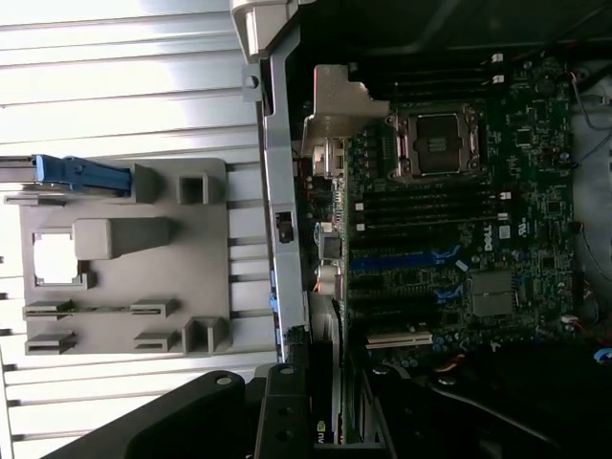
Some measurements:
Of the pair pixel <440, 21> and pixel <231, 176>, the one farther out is pixel <231, 176>.
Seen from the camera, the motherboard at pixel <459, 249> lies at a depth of 38.5 cm.
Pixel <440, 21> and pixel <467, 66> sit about 7.7 cm from each other.
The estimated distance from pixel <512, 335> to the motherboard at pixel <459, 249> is 11.1 cm.
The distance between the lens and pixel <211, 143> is 39.6 cm.
